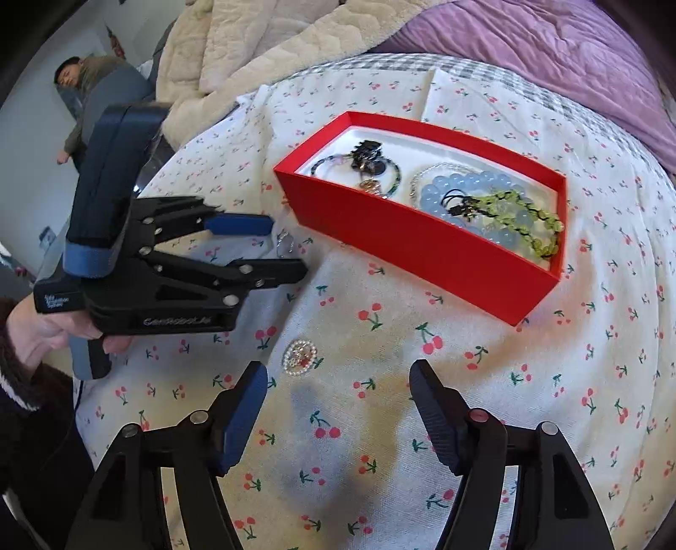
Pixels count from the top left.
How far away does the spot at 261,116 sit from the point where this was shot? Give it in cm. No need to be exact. The distance from the camera to the spot at 261,116 is 32 centimeters.
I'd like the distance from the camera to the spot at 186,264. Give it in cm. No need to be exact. The estimated depth of the spot at 186,264 from the camera is 12 centimeters.
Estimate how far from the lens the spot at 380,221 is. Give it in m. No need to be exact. Seen from the camera, the spot at 380,221 lies at a depth of 0.14 meters.
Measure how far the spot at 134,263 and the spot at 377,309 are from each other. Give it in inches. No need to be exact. The actual distance between the spot at 134,263 and the spot at 377,309 is close to 5 inches.
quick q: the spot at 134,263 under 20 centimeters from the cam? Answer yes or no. Yes.
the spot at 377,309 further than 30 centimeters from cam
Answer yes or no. No.
